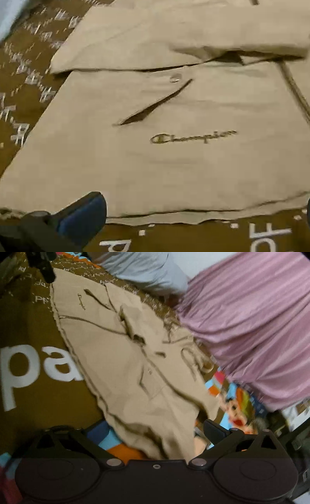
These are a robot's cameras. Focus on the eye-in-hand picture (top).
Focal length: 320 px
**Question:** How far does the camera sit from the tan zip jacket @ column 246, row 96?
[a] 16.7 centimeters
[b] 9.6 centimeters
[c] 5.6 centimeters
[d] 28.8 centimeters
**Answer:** d

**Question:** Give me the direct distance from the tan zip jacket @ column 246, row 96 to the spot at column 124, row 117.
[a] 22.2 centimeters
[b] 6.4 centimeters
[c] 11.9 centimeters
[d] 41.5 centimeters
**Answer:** c

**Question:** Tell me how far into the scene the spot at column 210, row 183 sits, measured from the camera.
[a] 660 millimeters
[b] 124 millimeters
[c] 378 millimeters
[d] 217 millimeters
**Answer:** d

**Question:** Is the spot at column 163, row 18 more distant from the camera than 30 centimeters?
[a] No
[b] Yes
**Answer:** b

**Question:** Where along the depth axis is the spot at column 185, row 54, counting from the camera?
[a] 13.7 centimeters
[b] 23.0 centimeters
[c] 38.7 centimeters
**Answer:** c

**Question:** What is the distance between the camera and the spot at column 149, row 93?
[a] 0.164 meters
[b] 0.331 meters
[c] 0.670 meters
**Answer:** b

